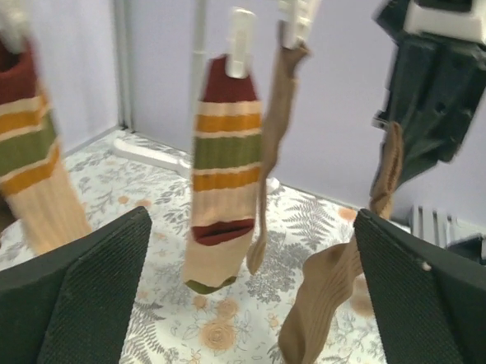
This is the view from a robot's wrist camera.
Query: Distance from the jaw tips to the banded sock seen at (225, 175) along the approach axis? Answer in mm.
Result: 135
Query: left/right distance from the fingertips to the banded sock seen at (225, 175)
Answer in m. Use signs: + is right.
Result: -0.030
